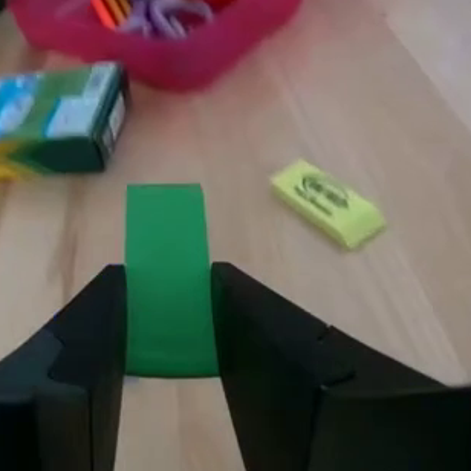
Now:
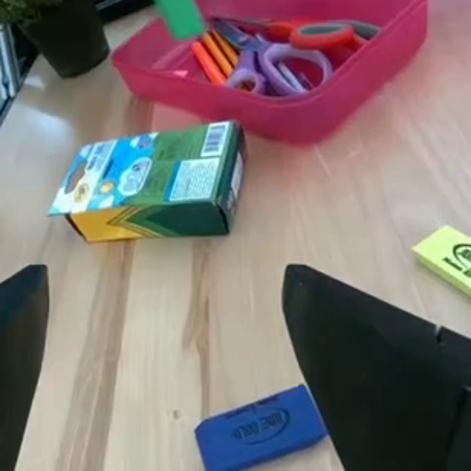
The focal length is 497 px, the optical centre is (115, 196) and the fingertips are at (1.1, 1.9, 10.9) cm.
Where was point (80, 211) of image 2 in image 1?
out of view
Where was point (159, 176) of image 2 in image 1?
[39, 113]
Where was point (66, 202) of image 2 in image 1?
out of view
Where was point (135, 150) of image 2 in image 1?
[19, 89]
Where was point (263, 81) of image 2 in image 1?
[152, 29]
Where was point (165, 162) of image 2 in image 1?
[47, 100]
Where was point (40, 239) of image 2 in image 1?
out of view
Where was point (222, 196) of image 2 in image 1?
[99, 132]
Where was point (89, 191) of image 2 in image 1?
out of view
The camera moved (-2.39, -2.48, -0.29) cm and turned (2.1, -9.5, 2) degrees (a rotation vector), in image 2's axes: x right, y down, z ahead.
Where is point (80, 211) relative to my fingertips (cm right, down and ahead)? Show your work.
Match in image 1: out of view, so can't triangulate
Estimated depth: about 30.9 cm
Right of the camera = (x - centre x) * depth / focal length = (80 - 115) * 30.9 / 497 = -2.2 cm
Down from the camera = (y - centre y) * depth / focal length = (211 - 196) * 30.9 / 497 = 0.9 cm
Offset = (right, down, depth) - fingertips = (-2.2, 0.9, 30.9) - (1.1, 1.9, 10.9) = (-3.3, -1.0, 20.0) cm
Between the fingers? no
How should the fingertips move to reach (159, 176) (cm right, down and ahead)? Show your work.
Match in image 1: (39, 113)
Lens distortion: small
Corrected for the turn = (39, 113) rotated by (-2.1, 9.5, -2) degrees = (120, 134)
Shift in y = 134 - 176 = -42 px
Pixels from centre = 134 - 196 = -62 px
Depth = (focal length * move down - pixels from centre * move ahead) / shift = (497 * (-2.48) - (-62) * (-0.29)) / (-42) = (-1232.56 - 17.98) / (-42) = -1250.54 / (-42) = 29.8 cm
Right of the camera = (x - centre x) * depth / focal length = (159 - 115) * 29.8 / 497 = 2.6 cm
Down from the camera = (y - centre y) * depth / focal length = (176 - 196) * 29.8 / 497 = -1.2 cm
Offset = (right, down, depth) - fingertips = (2.6, -1.2, 29.8) - (1.1, 1.9, 10.9) = (1.5, -3.1, 18.9) cm
Between the fingers? no
